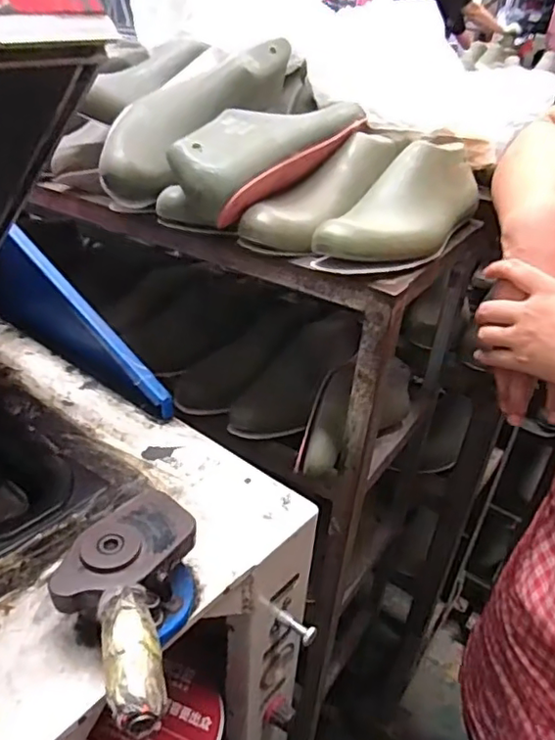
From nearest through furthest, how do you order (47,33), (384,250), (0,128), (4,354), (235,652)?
(47,33), (0,128), (384,250), (235,652), (4,354)

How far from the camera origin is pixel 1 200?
1.833 ft

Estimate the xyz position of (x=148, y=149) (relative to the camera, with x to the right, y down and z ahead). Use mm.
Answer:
(-130, -220, 598)

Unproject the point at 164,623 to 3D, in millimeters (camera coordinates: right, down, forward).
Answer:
(-86, 193, 427)

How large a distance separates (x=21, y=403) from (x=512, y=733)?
674mm

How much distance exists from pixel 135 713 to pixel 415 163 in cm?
52.7

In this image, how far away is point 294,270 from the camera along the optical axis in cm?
56.5

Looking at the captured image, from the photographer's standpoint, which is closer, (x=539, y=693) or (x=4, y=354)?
(x=539, y=693)

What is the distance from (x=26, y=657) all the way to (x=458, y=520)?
688 millimetres

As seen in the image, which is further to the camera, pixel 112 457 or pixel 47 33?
pixel 112 457

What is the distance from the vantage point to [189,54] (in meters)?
0.72

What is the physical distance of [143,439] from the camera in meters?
0.63

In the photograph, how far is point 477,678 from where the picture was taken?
28.09 inches

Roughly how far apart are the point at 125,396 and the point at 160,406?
53 mm

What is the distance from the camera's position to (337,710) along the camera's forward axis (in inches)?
42.97

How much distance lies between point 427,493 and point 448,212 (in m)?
0.50

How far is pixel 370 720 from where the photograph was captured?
42.88 inches

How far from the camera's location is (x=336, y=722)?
108.2 centimetres

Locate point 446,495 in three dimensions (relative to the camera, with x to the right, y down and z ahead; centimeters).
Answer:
(26.4, 19.8, 89.6)

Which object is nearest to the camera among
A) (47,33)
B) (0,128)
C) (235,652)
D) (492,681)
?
(47,33)

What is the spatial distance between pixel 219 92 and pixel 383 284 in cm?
28.8

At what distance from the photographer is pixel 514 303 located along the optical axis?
0.51 m
